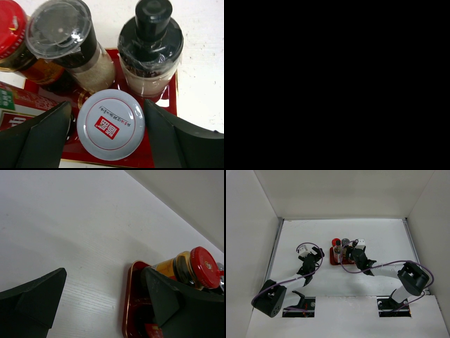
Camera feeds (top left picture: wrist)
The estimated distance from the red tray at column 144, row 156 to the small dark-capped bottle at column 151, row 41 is 16 cm.
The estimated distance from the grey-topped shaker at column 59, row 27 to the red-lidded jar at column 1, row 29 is 5 cm.
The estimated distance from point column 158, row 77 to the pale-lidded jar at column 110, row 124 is 6 cm.
